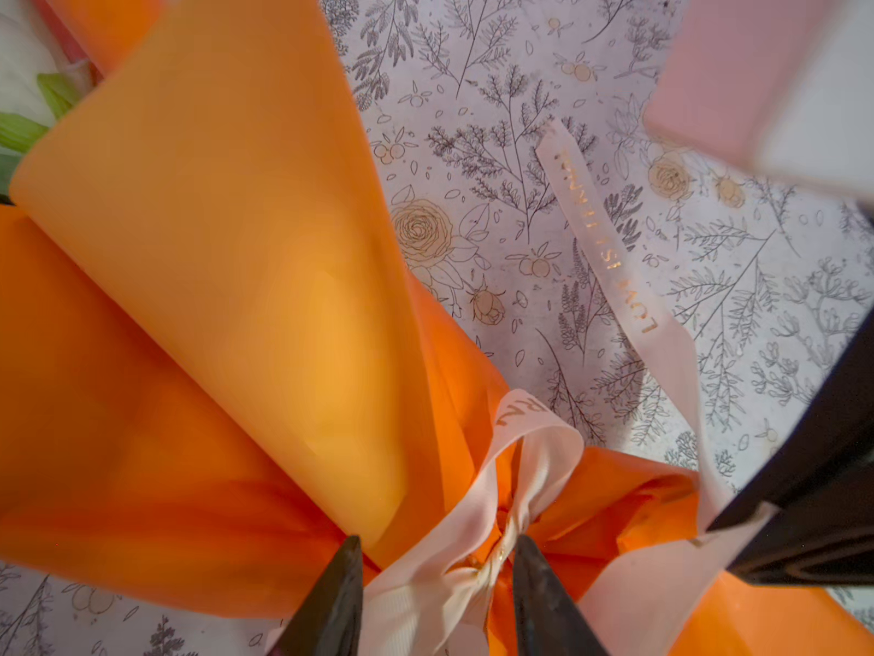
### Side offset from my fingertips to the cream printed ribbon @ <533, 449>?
Right: 0.032 meters

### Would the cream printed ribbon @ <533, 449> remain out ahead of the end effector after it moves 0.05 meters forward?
No

